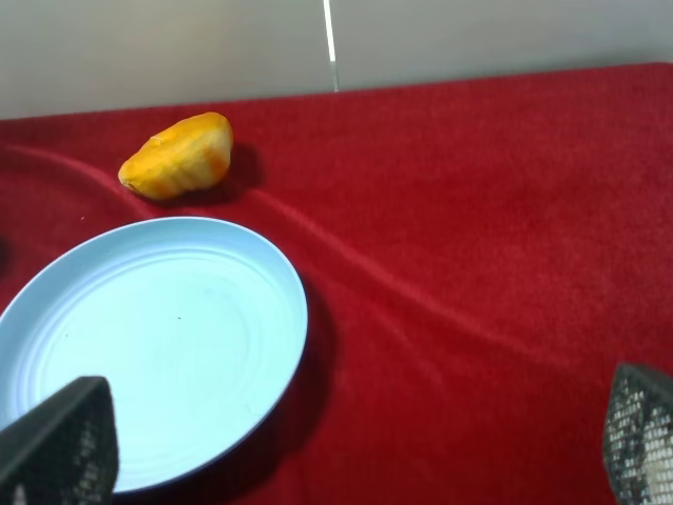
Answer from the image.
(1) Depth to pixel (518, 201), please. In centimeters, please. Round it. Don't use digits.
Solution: Fifty-four centimetres.
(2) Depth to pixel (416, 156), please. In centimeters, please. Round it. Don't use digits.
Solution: Fifty-nine centimetres.
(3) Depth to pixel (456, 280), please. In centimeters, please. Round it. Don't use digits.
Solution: Forty-eight centimetres.
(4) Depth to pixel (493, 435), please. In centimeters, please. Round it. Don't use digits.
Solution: Forty centimetres.
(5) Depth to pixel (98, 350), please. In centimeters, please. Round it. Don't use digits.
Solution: Forty-six centimetres.
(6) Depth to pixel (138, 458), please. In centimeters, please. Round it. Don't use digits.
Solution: Forty centimetres.
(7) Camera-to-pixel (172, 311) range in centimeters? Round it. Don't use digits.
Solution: Forty-eight centimetres.
